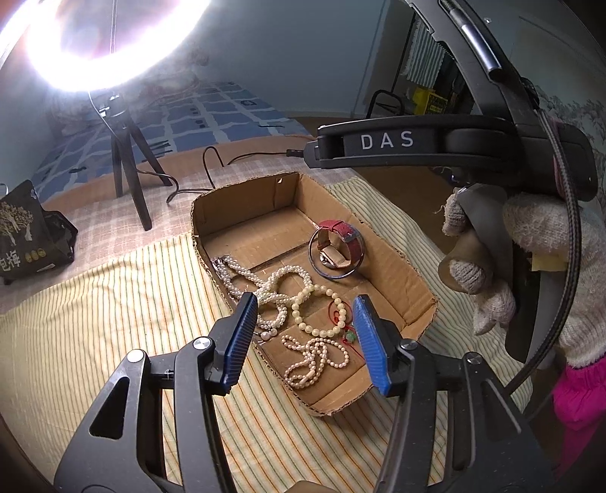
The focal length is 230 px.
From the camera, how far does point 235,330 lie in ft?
0.292

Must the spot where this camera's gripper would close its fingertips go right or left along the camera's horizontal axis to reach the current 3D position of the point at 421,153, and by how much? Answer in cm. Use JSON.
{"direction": "right", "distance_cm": 4.3}

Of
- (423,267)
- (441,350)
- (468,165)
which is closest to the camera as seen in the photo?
(468,165)

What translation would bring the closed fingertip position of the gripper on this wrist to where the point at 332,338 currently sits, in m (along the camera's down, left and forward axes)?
(0.068, -0.030, 0.094)

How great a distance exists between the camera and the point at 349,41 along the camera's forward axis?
4.437 ft

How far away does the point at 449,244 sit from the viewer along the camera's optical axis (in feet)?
3.063

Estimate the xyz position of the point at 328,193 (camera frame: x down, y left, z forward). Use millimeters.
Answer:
(-60, -34, 303)

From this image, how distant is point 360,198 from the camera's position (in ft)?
1.330

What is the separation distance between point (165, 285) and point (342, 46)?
201.1 centimetres

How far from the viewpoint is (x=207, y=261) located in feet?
0.748

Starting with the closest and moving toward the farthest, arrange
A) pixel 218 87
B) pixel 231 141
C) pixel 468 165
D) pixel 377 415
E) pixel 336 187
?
pixel 468 165
pixel 377 415
pixel 336 187
pixel 231 141
pixel 218 87

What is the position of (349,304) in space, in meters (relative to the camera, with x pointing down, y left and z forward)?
(0.075, -0.053, 0.257)

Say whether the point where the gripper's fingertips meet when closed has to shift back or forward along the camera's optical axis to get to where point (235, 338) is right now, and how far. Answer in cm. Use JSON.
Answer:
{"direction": "back", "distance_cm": 4.7}

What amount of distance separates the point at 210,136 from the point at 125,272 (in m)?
0.459

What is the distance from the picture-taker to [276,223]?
12.99 inches

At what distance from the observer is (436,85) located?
5.373ft

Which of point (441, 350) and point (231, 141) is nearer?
point (441, 350)

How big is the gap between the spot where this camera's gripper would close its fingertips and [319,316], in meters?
0.123

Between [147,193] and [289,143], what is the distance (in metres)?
0.348

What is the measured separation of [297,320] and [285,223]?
14.9 centimetres

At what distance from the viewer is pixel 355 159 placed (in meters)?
0.086

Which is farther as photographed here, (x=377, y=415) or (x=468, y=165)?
(x=377, y=415)

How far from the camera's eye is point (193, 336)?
0.679ft

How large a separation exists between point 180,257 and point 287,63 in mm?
1674

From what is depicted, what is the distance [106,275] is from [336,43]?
6.536 ft

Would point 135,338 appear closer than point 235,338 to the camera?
No

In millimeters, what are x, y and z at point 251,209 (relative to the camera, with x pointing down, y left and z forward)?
(-42, 72, 320)
